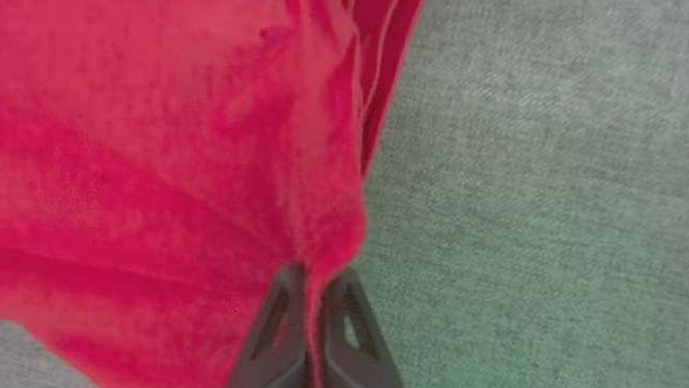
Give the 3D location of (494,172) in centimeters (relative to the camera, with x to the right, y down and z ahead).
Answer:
(3.1, -0.4, 11.0)

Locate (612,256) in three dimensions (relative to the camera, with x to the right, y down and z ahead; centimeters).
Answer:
(5.4, 1.3, 10.9)

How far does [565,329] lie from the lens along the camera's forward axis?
0.111 metres

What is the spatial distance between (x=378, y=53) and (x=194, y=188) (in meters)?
0.048

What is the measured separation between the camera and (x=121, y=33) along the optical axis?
0.111 m

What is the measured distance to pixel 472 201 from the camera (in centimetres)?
11.1

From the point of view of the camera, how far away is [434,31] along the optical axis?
0.110 meters

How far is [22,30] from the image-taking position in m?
0.112

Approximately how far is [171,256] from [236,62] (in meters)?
0.044

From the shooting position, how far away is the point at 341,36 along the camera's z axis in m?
0.100

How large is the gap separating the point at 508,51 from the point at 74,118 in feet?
0.312

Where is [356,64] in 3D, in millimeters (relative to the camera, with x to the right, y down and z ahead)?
(2, -25, 101)

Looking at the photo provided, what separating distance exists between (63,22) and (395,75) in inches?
2.93

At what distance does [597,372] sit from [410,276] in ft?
0.138

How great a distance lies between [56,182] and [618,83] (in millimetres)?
122

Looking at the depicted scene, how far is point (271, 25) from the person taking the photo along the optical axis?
0.106m

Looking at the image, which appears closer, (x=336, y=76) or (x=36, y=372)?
(x=336, y=76)

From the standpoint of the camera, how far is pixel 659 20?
0.107 meters

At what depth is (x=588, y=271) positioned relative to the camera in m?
0.110
